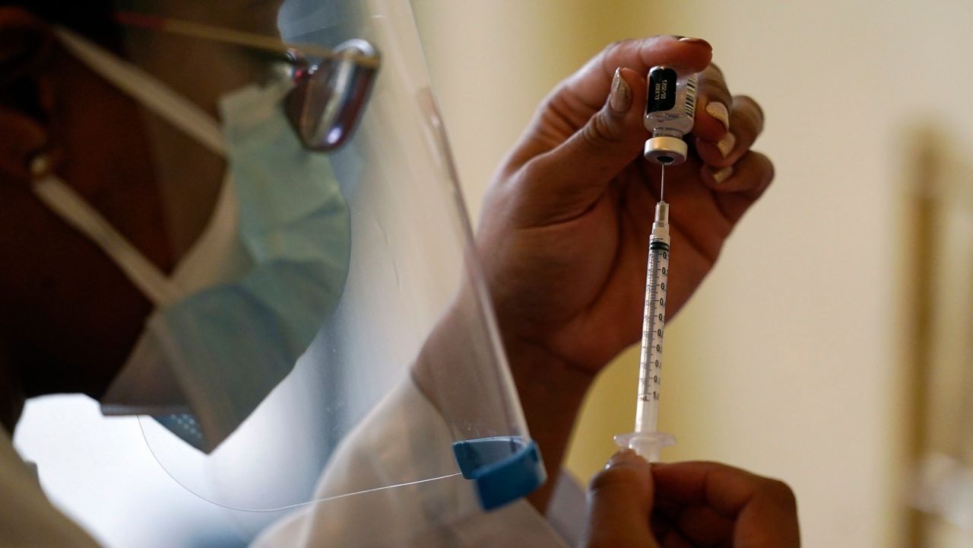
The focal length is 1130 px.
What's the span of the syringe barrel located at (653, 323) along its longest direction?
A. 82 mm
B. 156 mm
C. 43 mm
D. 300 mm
A.
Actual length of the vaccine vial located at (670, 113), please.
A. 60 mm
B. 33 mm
B.
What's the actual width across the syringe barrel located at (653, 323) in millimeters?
8 mm
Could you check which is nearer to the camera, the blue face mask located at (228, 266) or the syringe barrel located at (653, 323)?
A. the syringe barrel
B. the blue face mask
B.
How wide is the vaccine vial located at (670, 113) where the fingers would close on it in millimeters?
16 mm
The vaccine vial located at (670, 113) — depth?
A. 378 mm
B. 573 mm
A.
